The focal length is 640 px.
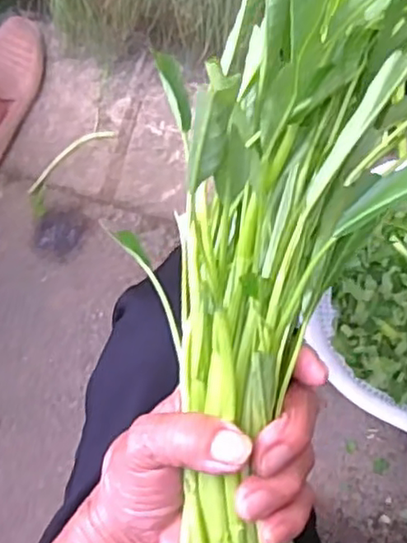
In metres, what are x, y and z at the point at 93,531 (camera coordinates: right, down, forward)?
(-0.052, 0.127, 0.327)

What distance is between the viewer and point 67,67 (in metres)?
0.900

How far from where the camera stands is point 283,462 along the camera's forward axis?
0.944ft

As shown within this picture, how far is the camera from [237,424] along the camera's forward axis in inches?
11.59

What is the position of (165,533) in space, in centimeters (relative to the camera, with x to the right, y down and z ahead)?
(-1.7, 12.8, 32.1)

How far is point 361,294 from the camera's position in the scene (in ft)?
2.343

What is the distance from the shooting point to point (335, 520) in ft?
2.426

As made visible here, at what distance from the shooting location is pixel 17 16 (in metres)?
0.893

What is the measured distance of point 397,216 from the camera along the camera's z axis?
0.726m

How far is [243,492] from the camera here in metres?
0.288

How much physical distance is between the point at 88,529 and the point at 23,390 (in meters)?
0.571

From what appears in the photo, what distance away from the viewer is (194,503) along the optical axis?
1.000ft

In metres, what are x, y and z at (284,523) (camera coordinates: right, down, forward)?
(0.039, 0.116, 0.295)
